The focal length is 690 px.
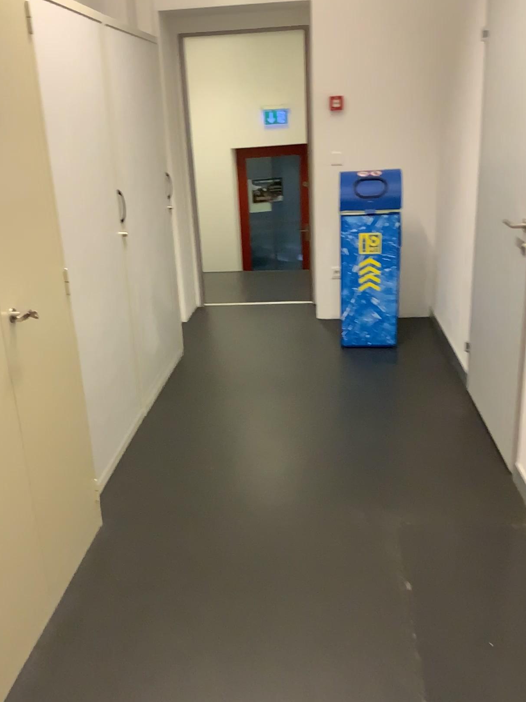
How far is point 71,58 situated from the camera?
251 centimetres

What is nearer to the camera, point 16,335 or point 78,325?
point 16,335

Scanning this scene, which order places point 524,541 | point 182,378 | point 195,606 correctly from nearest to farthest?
point 195,606
point 524,541
point 182,378

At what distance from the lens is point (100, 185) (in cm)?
286

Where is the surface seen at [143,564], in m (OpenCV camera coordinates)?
(-0.41, 0.74, 2.38)

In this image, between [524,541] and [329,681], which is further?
[524,541]

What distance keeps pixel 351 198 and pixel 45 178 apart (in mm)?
2477

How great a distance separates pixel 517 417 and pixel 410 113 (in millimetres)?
2624

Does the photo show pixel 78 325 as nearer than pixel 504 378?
Yes

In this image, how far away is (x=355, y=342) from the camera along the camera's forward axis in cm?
444

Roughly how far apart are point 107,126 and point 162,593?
6.25 feet

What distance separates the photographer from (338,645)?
1.98 metres

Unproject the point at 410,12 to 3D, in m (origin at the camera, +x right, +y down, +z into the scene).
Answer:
(0.94, -2.16, 4.44)

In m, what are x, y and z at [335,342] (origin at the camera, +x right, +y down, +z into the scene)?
(0.49, -0.06, 4.62)

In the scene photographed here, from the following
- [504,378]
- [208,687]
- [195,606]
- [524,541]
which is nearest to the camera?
[208,687]

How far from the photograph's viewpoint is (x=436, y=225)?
4814 mm

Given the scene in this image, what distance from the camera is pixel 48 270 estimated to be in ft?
6.97

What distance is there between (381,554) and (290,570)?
0.33 metres

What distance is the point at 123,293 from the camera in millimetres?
3171

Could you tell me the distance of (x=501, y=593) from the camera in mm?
2173

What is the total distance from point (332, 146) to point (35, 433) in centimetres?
339

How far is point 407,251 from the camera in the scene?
4.98 metres

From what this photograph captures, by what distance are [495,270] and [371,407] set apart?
3.01ft
